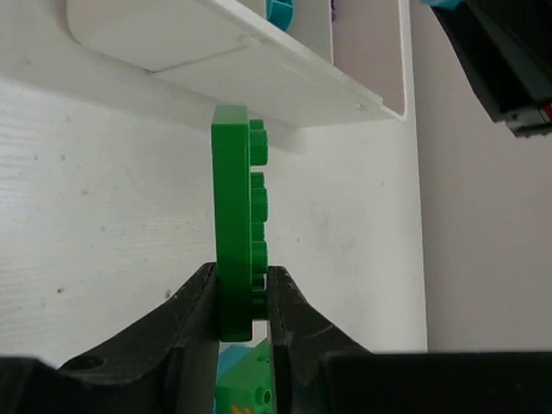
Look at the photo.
closer one (point [540, 92], point [158, 96]): point [540, 92]
point [188, 160]-point [259, 237] closer to camera: point [259, 237]
camera depth of the thin green plate near [233, 204]: 0.124 m
point [409, 327] distance from lens: 0.671 m
